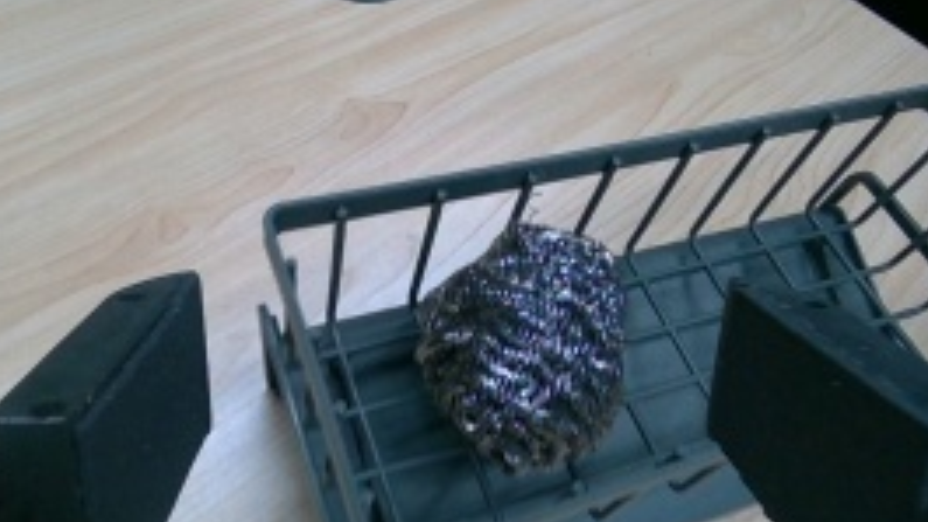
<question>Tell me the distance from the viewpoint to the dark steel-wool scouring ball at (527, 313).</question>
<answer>It's 184 millimeters away.</answer>
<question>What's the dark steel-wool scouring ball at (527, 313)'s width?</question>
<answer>Best guess: 52 millimeters.</answer>
